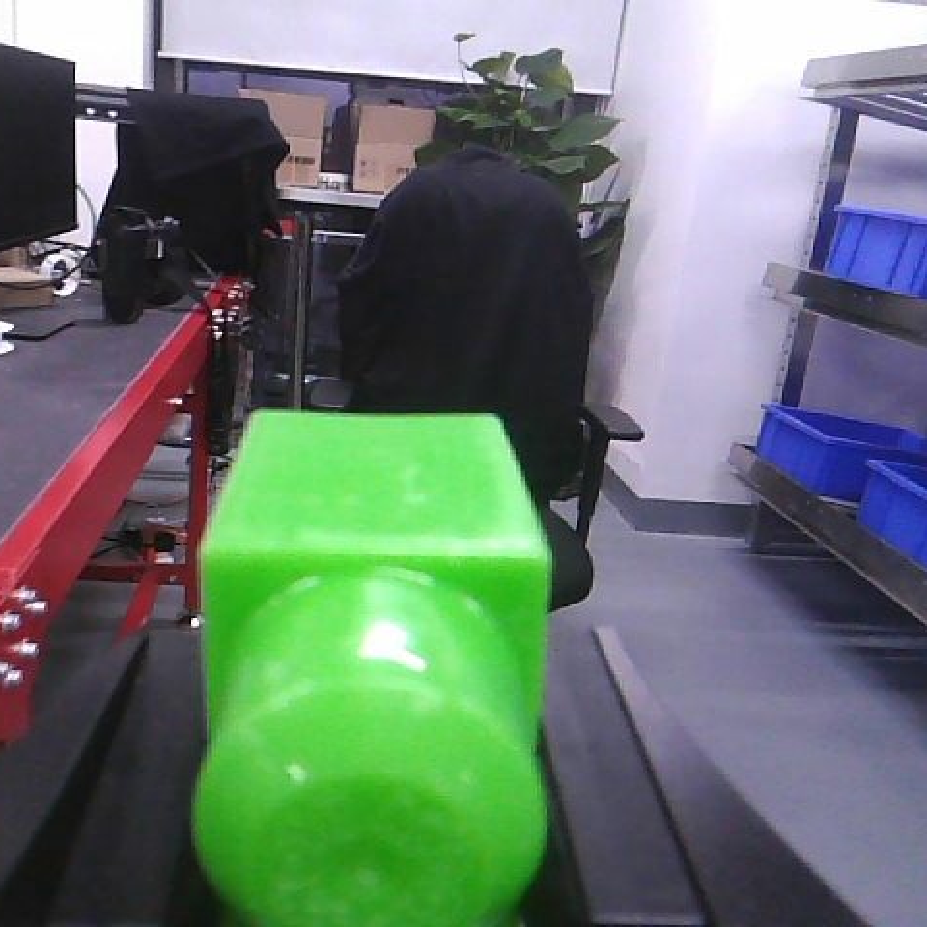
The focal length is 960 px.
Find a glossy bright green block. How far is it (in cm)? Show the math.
Location: (377, 559)
Opposite edges: (206, 667), (542, 674)
Size in pixels = √((542 - 206)² + (674 - 667)²) = 336 px
Physical size ≈ 3.1 cm
Depth = focal length · physical size / size in pixels = 960 · 3.1 / 336 = 8.9 cm
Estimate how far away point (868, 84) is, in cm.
221.6
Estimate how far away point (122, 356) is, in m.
1.539
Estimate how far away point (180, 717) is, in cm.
9.6
